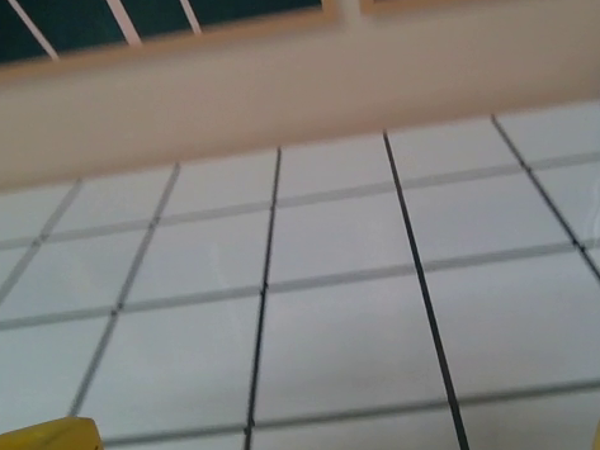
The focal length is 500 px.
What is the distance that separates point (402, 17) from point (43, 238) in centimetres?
35.6

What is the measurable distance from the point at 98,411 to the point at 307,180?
0.238m

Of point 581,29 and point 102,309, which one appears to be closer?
point 102,309

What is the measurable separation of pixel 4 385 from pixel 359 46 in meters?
0.370

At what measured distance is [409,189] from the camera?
386 mm

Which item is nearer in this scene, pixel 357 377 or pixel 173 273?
pixel 357 377

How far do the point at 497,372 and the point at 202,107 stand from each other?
0.357m

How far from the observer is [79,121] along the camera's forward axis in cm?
49.0

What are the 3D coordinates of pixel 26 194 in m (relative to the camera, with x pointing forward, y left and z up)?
(0.509, 0.267, 0.029)

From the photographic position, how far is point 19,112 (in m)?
0.485

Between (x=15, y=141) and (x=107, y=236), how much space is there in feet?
0.554

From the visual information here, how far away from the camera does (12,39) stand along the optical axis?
1.476 ft

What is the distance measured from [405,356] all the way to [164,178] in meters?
0.309

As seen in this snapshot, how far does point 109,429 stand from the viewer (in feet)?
0.847

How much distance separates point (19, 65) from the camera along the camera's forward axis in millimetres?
462

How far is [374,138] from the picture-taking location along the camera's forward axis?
0.467 meters

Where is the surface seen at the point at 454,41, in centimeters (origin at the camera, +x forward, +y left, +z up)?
(44.3, -13.7, 16.2)

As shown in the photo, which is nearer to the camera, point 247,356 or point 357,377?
point 357,377

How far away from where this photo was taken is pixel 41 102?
479 mm

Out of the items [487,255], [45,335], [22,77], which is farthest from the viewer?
[22,77]

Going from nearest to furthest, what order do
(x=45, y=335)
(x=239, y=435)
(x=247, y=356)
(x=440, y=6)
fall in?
(x=239, y=435)
(x=247, y=356)
(x=45, y=335)
(x=440, y=6)

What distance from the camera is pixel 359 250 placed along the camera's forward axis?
0.337 m

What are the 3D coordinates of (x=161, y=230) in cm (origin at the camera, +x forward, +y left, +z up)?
(40.7, 10.9, -0.5)
